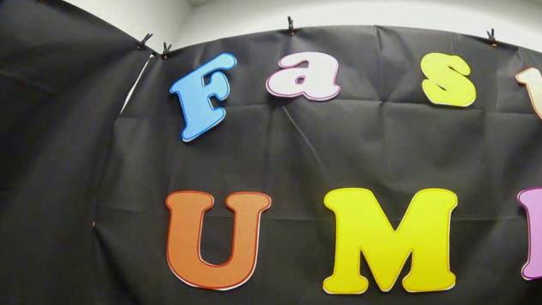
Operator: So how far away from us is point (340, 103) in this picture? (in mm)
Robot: 689
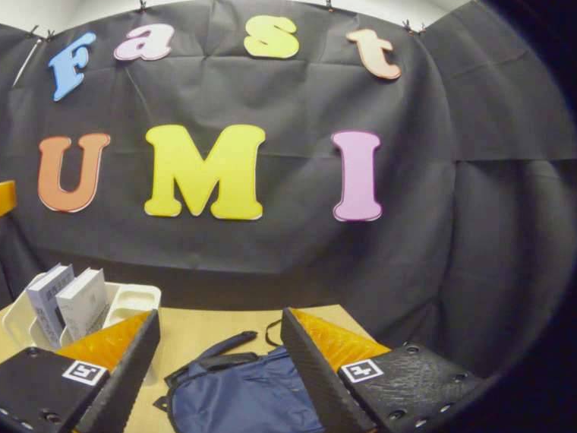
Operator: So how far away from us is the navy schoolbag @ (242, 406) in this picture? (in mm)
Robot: 333
